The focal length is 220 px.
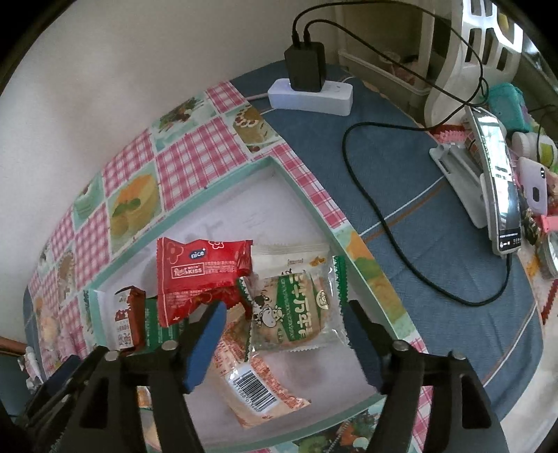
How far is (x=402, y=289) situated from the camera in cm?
16.3

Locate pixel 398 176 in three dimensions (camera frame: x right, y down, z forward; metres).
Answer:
(0.124, -0.074, 0.198)

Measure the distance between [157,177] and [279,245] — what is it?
21.8 centimetres

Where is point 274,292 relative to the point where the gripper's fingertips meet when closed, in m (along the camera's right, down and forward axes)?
(-0.006, -0.005, 0.011)

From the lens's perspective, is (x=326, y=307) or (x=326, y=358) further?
(x=326, y=358)

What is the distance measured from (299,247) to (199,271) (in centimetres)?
8.4

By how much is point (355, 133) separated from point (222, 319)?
0.800 ft

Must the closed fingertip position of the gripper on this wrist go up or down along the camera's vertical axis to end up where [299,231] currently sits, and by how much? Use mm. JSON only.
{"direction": "up", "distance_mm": 49}

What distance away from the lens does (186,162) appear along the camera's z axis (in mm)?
259

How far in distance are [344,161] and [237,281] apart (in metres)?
0.17

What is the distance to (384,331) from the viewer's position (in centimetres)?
7.8

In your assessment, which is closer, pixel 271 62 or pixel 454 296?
pixel 454 296

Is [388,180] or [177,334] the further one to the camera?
[388,180]

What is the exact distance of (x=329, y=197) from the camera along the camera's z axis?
203mm

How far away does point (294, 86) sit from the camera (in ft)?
0.74

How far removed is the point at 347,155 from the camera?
0.708ft

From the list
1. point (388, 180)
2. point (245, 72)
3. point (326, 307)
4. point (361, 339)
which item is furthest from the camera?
point (245, 72)

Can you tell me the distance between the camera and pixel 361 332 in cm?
8.2

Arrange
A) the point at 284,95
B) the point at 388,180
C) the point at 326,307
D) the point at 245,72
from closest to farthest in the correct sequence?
the point at 326,307 → the point at 388,180 → the point at 284,95 → the point at 245,72

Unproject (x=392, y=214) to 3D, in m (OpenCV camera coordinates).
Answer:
(0.106, -0.030, 0.186)

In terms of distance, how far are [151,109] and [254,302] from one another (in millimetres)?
406

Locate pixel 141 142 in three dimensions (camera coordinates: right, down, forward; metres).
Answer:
(-0.249, -0.183, 0.287)

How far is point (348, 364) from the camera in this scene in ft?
0.49

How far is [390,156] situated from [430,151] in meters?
0.06

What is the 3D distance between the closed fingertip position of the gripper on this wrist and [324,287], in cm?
2.9

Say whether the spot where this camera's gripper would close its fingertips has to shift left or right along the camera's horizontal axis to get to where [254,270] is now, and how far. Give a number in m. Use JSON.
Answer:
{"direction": "left", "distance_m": 0.024}

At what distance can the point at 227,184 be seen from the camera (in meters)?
0.20
